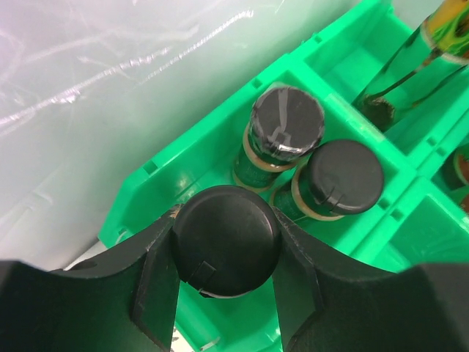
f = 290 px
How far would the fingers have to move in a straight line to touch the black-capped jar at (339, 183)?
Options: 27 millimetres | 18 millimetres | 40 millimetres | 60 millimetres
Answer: 60 millimetres
